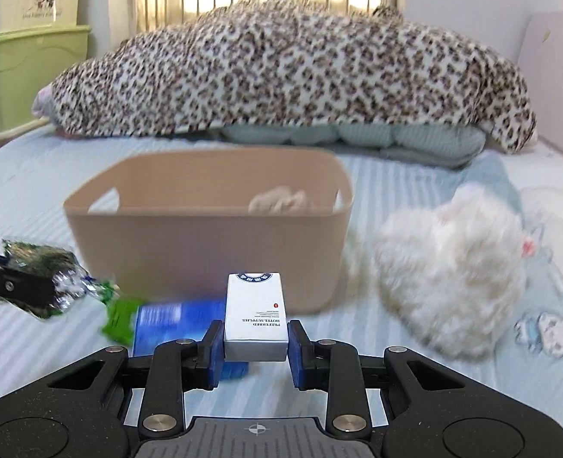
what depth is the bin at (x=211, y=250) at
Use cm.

27

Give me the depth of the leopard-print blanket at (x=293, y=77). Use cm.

69

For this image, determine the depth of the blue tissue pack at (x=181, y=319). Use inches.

10

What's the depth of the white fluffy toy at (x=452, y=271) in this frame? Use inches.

10

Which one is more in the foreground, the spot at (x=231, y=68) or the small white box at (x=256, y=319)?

small white box at (x=256, y=319)

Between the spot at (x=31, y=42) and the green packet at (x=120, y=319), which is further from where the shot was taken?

spot at (x=31, y=42)

